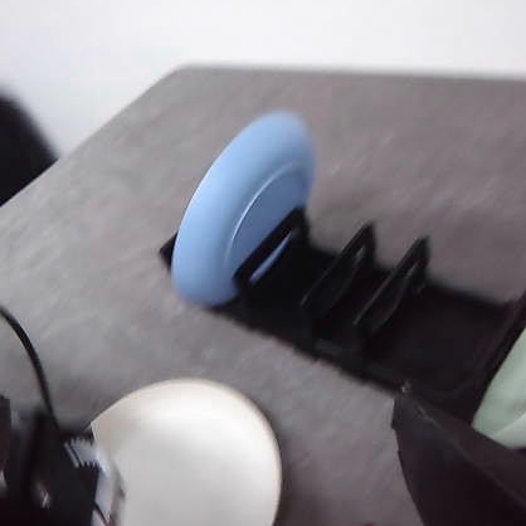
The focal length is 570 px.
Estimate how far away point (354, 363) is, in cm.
47.0
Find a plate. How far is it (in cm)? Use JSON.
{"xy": [259, 180], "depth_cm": 46.5}
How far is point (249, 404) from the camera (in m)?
0.507
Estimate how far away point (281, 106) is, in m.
0.862
